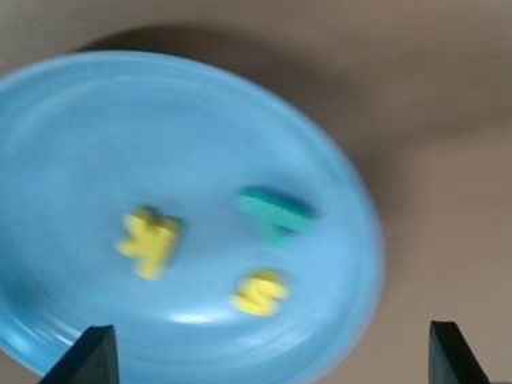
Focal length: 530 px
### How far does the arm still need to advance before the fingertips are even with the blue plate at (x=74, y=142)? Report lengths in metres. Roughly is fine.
0.07 meters

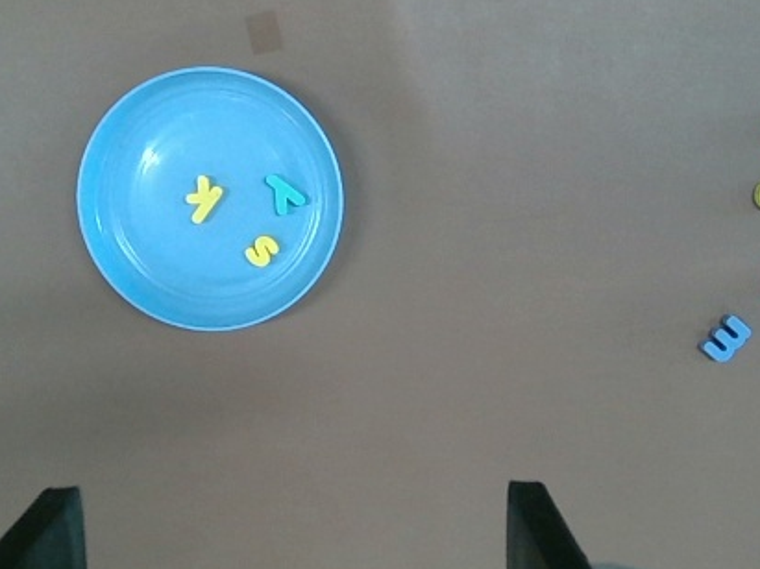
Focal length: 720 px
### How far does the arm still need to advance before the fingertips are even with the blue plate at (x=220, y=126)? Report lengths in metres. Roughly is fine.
0.39 meters

